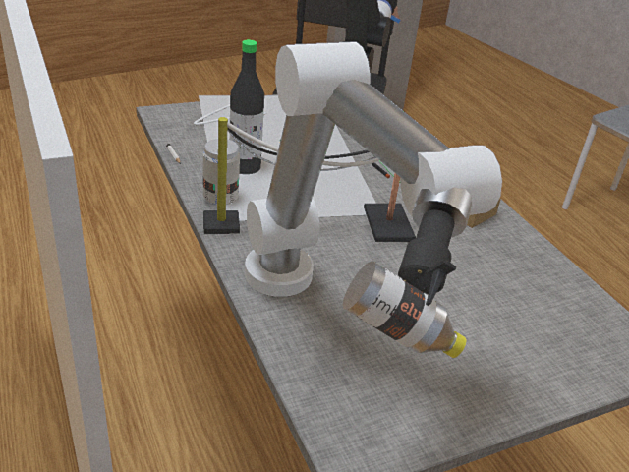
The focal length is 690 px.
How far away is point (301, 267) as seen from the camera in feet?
4.21

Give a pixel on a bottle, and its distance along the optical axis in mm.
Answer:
[401, 312], 793 mm

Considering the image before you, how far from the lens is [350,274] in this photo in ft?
4.39

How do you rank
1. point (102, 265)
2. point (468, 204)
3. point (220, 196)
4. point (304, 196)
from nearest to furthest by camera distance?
point (468, 204), point (304, 196), point (220, 196), point (102, 265)

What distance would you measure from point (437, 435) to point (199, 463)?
103.2 centimetres

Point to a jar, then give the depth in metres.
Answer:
[212, 169], 1.437 metres

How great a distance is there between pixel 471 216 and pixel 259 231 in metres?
0.53

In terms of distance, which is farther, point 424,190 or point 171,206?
point 171,206

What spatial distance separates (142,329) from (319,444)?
4.587 ft

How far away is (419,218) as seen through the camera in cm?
93.6

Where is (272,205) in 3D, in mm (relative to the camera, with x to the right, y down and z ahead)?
(-70, -52, 1165)

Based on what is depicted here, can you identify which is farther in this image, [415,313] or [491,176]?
[491,176]

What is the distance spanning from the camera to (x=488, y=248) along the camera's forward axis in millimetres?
1454

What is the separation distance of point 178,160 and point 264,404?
83.5cm

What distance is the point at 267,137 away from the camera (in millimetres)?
1766

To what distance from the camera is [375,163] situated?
66.52 inches

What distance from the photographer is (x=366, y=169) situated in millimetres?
1680

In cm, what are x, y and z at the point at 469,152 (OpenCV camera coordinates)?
(21.3, -11.4, 94.1)

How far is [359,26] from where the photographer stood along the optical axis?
180.6 centimetres
